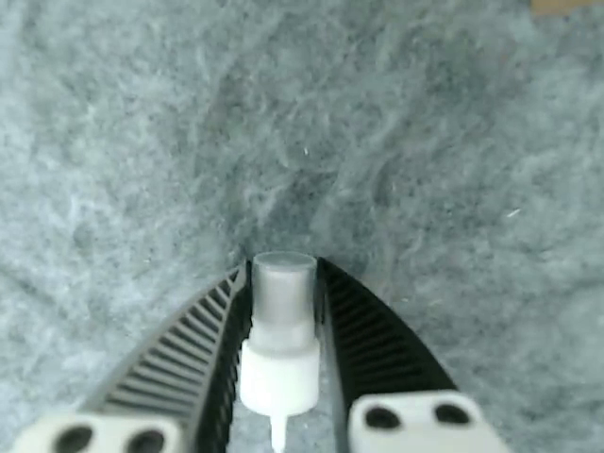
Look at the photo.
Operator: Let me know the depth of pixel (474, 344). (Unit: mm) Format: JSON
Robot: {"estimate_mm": 132}
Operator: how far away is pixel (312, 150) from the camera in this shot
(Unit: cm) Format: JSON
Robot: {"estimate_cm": 11.4}
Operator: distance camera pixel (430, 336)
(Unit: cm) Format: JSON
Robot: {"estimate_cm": 13.2}
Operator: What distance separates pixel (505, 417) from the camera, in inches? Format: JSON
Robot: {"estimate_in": 5.5}
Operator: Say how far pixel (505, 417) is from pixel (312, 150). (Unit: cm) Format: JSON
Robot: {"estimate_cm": 10.7}
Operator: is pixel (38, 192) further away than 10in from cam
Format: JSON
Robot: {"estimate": false}
